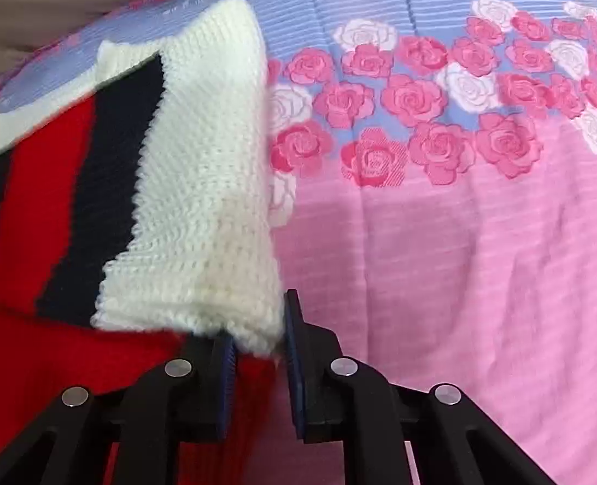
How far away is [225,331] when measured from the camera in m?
0.10

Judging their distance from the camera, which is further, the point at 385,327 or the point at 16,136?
the point at 16,136

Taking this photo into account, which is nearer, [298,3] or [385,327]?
[385,327]

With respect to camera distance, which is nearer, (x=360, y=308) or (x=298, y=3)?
(x=360, y=308)

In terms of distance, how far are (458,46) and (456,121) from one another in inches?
2.27

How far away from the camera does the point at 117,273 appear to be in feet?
0.38

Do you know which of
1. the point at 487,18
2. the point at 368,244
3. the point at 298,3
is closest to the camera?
the point at 368,244

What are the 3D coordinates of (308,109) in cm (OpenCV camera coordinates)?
(0.6, -6.5, 15.7)

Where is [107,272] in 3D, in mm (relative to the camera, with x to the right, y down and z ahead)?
(-77, 13, 120)

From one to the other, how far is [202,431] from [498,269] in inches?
4.41

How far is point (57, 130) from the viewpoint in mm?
182

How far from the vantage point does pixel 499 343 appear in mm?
102

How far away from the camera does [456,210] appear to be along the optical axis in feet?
0.41

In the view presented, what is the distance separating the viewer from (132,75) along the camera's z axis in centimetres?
17.2

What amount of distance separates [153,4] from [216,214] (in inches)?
12.51

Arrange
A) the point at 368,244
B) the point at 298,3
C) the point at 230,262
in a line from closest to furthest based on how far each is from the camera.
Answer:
1. the point at 230,262
2. the point at 368,244
3. the point at 298,3

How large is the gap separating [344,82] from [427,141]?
5.5cm

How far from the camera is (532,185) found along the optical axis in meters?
0.12

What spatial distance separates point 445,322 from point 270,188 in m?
0.09

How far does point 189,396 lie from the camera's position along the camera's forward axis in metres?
0.07

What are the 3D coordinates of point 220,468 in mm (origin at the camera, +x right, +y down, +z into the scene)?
(-26, 86, 103)

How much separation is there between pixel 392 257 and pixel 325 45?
0.427ft

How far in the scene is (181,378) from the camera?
0.07 meters
